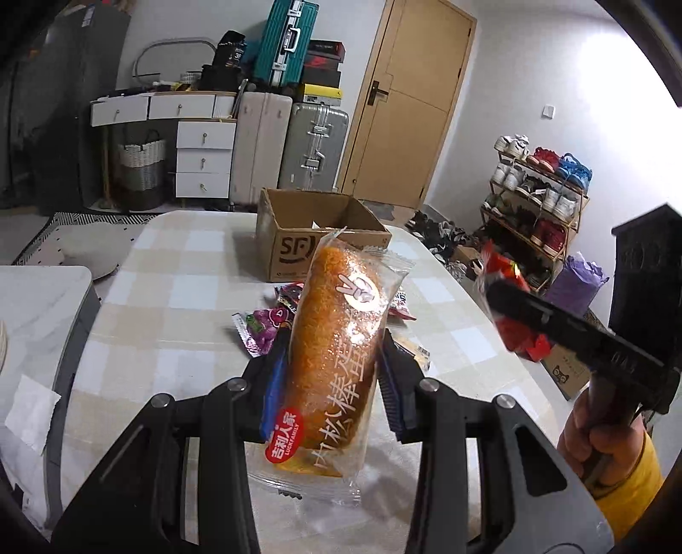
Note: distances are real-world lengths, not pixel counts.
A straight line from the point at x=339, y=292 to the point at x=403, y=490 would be 289 millimeters long.
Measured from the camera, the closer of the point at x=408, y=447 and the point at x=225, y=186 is the point at x=408, y=447.
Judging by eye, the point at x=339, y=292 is 113 millimeters from the camera.
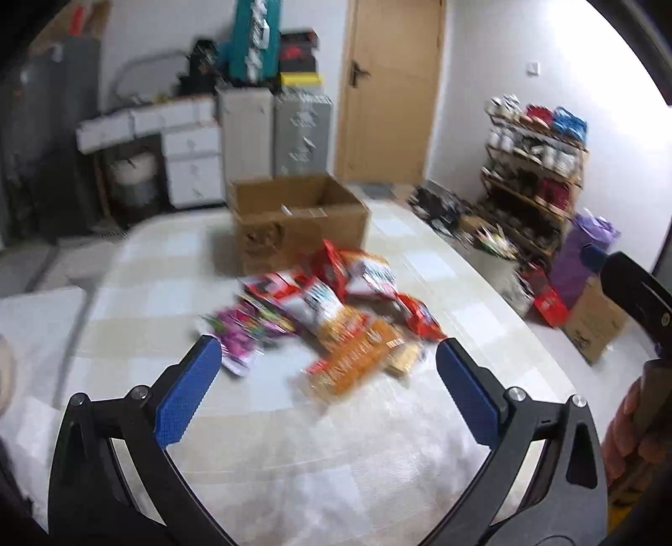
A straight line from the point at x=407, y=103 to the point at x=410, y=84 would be 238 millimeters long.
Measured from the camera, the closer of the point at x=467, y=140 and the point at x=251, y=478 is the point at x=251, y=478.
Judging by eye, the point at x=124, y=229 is 1566 millimeters from the camera.
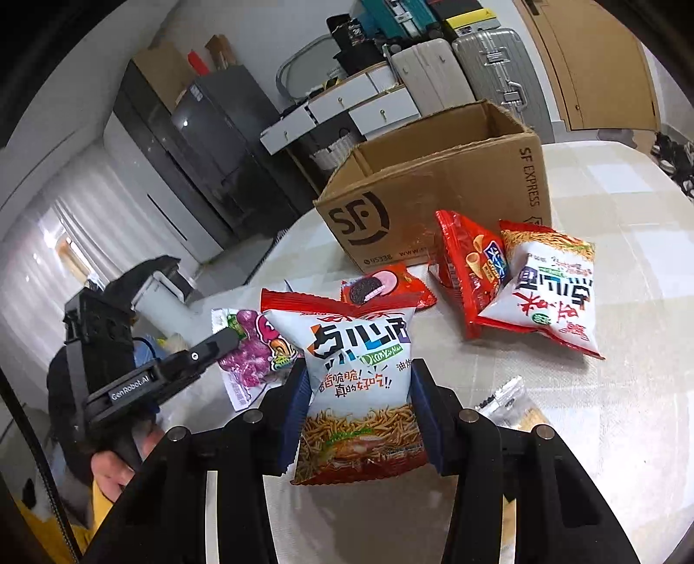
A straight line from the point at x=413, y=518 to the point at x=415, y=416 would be 89 millimeters long.
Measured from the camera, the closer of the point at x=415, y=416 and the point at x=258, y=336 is the point at x=415, y=416.
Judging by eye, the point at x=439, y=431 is 76 millimeters from the camera.
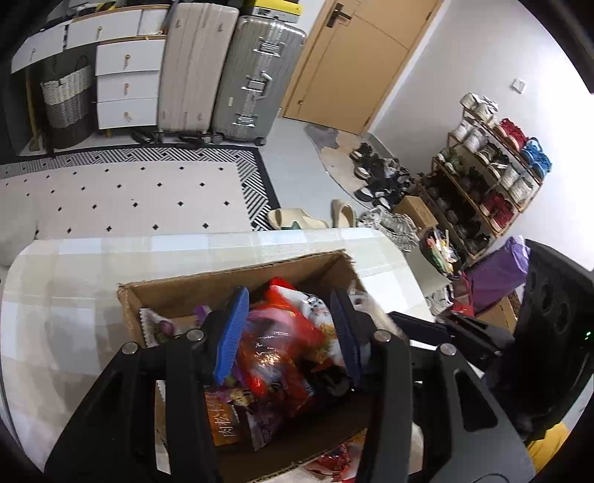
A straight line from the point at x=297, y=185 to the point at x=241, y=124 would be 578 millimeters long.
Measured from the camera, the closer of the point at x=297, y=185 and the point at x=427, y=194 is the point at x=297, y=185.
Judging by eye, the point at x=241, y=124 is 1418 millimeters from the camera.
